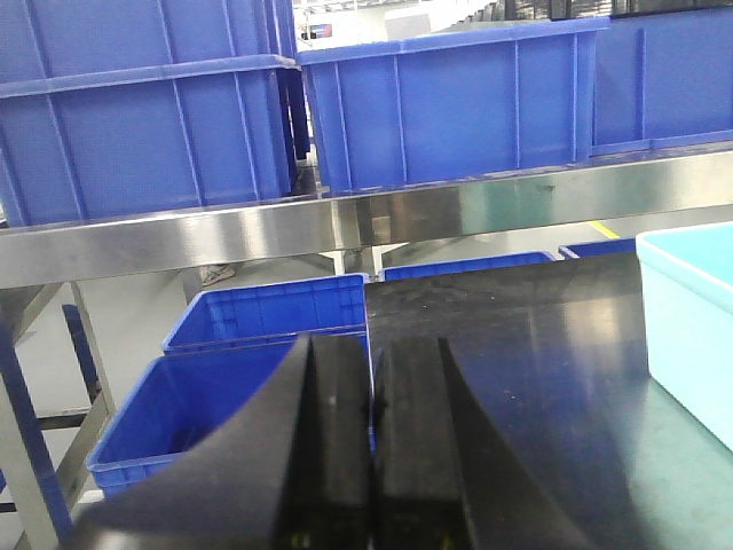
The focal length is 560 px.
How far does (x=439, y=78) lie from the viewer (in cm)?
64.7

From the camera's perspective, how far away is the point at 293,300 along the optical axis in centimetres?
138.1

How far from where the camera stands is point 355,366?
0.107 meters

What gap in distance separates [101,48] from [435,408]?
0.634m

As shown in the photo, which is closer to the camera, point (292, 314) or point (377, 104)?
point (377, 104)

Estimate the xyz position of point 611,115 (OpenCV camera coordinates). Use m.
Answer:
(0.341, -0.177, 0.770)

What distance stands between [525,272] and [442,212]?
116mm

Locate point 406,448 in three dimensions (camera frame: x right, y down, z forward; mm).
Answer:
(7, 29, 83)

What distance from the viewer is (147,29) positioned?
60.4cm

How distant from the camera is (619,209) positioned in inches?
24.67

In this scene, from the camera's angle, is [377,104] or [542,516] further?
[377,104]

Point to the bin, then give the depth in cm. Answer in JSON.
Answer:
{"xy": [693, 327], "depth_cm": 33.4}

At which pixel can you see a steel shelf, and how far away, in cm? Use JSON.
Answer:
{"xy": [286, 235], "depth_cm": 62.9}

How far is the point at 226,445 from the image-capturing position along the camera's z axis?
3.03 inches

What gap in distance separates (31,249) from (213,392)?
1.871 feet

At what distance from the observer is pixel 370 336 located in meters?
0.518

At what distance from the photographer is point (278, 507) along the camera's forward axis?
61 millimetres

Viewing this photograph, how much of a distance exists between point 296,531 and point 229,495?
13 mm

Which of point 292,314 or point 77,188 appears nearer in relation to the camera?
point 77,188
